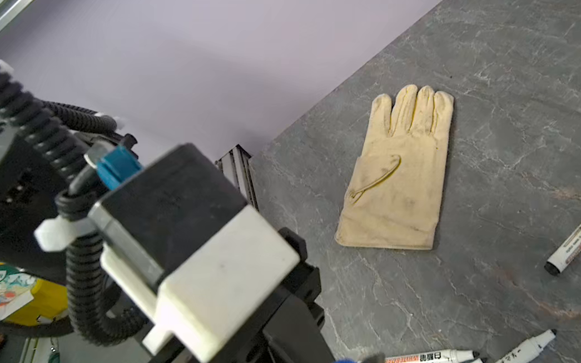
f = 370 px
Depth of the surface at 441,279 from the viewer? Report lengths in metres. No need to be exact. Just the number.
0.37
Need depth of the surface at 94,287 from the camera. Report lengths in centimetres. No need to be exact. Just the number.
14
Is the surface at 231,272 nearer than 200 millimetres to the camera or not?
Yes
